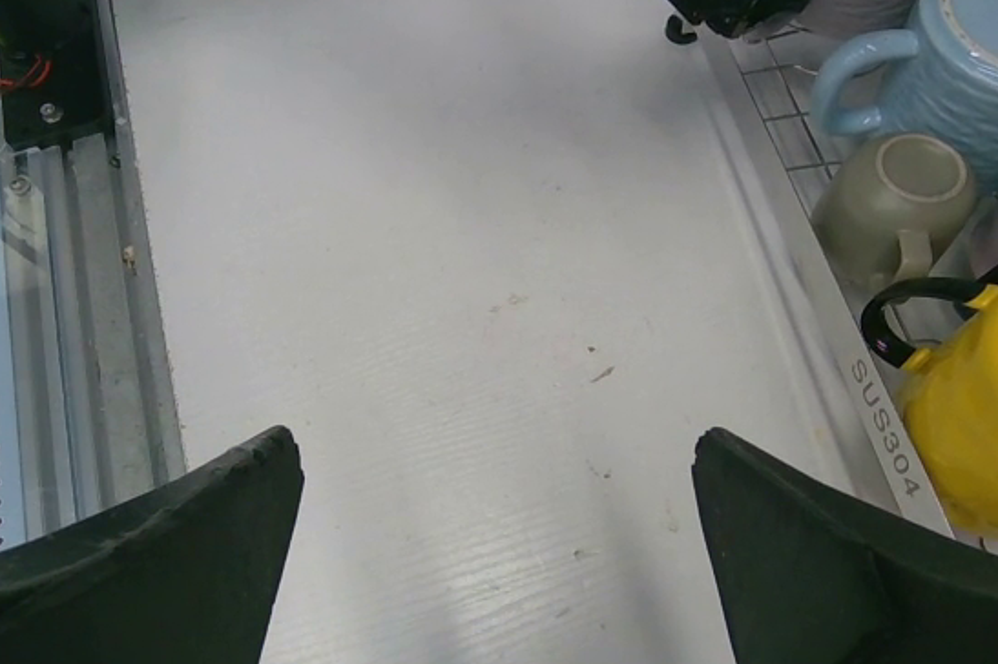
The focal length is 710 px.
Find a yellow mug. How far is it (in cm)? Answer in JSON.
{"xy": [995, 400], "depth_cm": 25.2}
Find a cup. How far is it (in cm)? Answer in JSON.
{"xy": [896, 205], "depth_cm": 32.1}
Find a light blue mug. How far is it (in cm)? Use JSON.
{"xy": [986, 77], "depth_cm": 30.6}
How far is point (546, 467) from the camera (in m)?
0.376
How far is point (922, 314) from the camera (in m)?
0.397
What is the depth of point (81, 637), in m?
0.072
